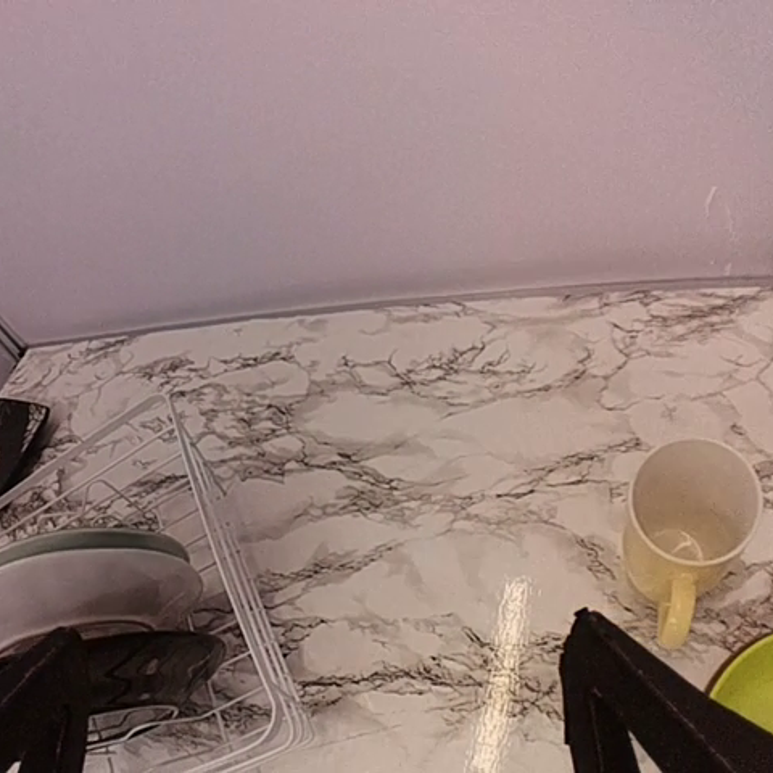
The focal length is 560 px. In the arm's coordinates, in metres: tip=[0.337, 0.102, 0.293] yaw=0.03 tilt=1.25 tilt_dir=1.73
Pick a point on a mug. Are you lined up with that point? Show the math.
Mug: pixel (696, 495)
Going straight down, the gripper lands at: (481, 760)
Offset right in the picture ~ 0.168 m
Offset up in the picture ~ 0.121 m
Picture right, in the arm's axes = (cos(yaw), sin(yaw)) = (cos(0.03), sin(0.03)) = (1.000, 0.030)
Picture up, in the arm's axes = (-sin(yaw), cos(yaw)) = (-0.030, 1.000)
Move = offset right * picture right + offset up * picture up = 0.168 * (1.000, 0.030) + 0.121 * (-0.030, 1.000) = (0.164, 0.126) m
New position = tip + move = (0.337, 0.102) + (0.164, 0.126) = (0.501, 0.228) m
Distance to move = sqrt(0.164**2 + 0.126**2) = 0.207 m
Lined up (within 0.02 m)? 0.207 >= 0.02, so no
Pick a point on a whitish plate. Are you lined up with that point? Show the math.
Whitish plate: pixel (92, 586)
Going straight down, the gripper lands at: (481, 760)
Offset right in the picture ~ -0.188 m
Offset up in the picture ~ 0.092 m
Picture right, in the arm's axes = (cos(yaw), sin(yaw)) = (cos(0.03), sin(0.03)) = (1.000, 0.030)
Picture up, in the arm's axes = (-sin(yaw), cos(yaw)) = (-0.030, 1.000)
Move = offset right * picture right + offset up * picture up = -0.188 * (1.000, 0.030) + 0.092 * (-0.030, 1.000) = (-0.191, 0.086) m
New position = tip + move = (0.337, 0.102) + (-0.191, 0.086) = (0.146, 0.188) m
Distance to move = sqrt((-0.191)**2 + 0.086**2) = 0.209 m
Lined up (within 0.02 m)? 0.209 >= 0.02, so no
